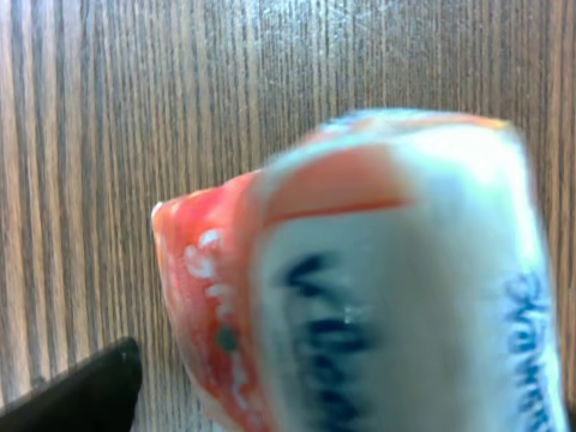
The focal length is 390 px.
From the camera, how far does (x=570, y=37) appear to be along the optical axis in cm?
10.1

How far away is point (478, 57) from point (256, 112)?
0.060m

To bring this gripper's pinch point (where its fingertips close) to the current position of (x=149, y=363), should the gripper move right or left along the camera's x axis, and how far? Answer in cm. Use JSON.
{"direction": "left", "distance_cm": 3.9}

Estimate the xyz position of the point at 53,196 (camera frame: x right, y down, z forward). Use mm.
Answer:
(-59, -5, 99)

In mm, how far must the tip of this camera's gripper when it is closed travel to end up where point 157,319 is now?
38

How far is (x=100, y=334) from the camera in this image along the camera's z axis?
0.103 metres

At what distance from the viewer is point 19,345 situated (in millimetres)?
102

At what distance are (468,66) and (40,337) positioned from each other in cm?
13.3

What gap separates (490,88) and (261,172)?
2.57 inches

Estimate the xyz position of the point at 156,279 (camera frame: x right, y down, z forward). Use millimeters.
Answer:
(-34, 16, 102)

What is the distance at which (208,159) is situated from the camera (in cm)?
10.0

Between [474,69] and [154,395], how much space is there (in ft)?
0.400

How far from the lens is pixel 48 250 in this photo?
0.101m

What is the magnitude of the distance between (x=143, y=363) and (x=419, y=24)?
4.52 inches

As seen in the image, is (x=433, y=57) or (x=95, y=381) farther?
(x=433, y=57)

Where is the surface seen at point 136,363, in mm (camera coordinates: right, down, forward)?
(-37, 36, 95)

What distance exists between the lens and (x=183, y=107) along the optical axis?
3.90 inches

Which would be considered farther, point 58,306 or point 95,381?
point 58,306

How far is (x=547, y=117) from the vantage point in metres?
0.103

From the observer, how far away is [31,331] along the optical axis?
0.102 metres

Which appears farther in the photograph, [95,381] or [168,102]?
[168,102]

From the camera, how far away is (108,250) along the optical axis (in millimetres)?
101

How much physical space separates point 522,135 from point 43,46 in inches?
4.95

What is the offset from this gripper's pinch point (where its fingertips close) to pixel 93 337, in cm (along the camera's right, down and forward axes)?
(-5.3, -0.3, 0.8)
